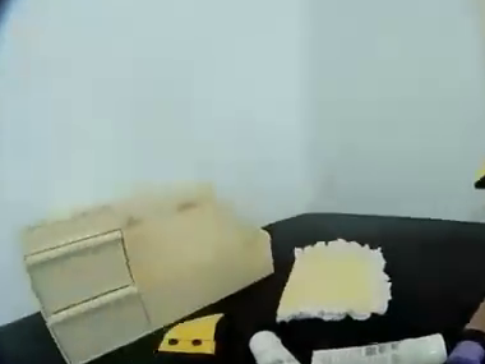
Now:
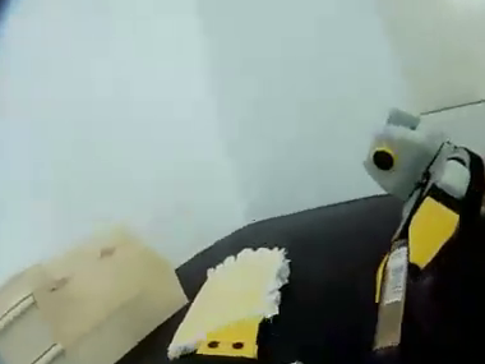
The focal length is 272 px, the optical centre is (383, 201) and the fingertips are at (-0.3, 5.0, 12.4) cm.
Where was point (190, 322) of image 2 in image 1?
[293, 293]
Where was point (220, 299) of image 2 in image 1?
[320, 280]
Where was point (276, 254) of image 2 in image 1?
[373, 252]
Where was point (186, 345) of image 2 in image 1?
[295, 313]
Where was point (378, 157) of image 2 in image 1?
out of view
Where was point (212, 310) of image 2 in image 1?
[313, 289]
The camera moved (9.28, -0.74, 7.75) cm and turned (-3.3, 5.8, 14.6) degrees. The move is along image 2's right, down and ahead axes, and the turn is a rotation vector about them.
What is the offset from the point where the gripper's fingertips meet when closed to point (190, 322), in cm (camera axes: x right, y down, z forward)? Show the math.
In image 1: (293, 293)
Lens distortion: too large to triangulate
Estimated depth ≈ 20.4 cm
Right of the camera ≈ -19.6 cm
Down from the camera ≈ 12.3 cm
Offset = (right, down, depth) - fingertips = (-19.6, 12.3, 20.4) - (-0.3, 5.0, 12.4) = (-19.3, 7.3, 8.0) cm
Between the fingers? no
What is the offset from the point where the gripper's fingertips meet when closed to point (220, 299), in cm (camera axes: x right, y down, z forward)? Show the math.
In image 1: (320, 280)
Lens distortion: too large to triangulate
Estimated depth ≈ 23.9 cm
Right of the camera ≈ -17.5 cm
Down from the camera ≈ 10.5 cm
Offset = (right, down, depth) - fingertips = (-17.5, 10.5, 23.9) - (-0.3, 5.0, 12.4) = (-17.2, 5.5, 11.5) cm
Between the fingers? no
